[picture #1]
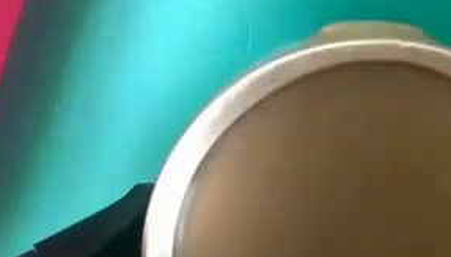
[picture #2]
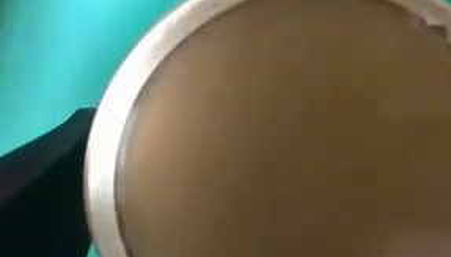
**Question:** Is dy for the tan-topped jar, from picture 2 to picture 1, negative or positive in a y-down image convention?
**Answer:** positive

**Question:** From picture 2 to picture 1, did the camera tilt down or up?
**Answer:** up

